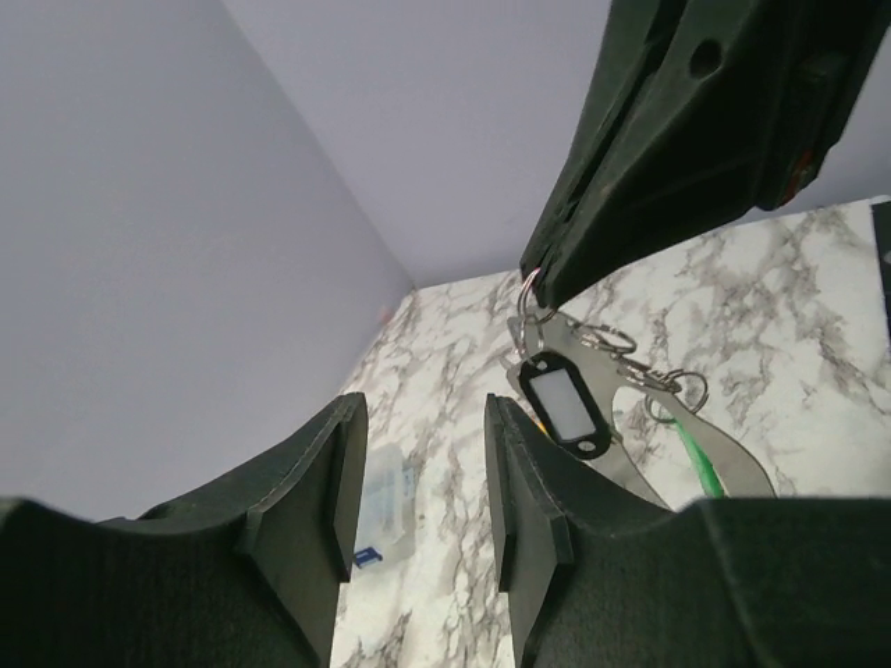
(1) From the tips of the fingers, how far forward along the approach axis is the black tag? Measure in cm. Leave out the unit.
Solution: 2.6
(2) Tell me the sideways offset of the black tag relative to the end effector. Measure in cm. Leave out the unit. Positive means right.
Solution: +4.1
